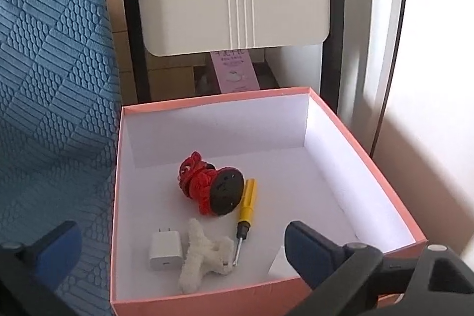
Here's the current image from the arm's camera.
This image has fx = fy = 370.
If the image were cropped to keep only x < width / 2, would the white charger plug be cut out?
No
Which side of centre would the blue textured cushion seen at (x=14, y=70) appear on in a copy of this photo wrongly mirrored left-to-right once, left or right?
Right
